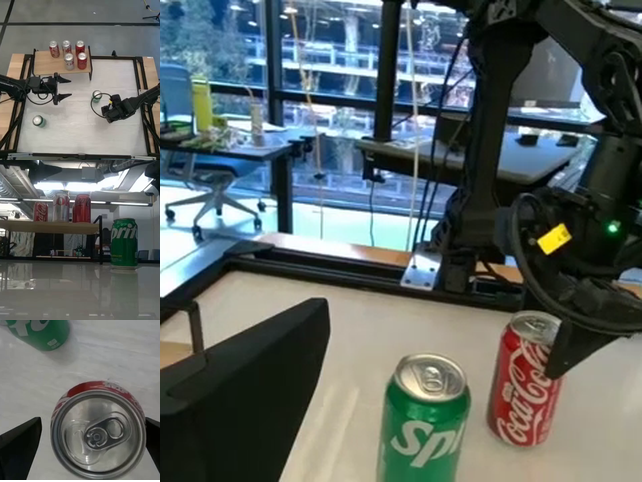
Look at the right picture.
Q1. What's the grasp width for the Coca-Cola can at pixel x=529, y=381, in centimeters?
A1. It's about 6.1 centimeters across.

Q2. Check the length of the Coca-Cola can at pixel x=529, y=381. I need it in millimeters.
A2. That's around 128 millimeters.

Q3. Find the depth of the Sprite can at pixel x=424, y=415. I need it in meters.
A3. Looks like 0.296 meters.

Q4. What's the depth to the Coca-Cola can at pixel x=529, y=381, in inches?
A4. I'd say 15.2 inches.

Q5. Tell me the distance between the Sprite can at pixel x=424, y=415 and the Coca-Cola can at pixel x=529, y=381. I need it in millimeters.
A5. 128 millimeters

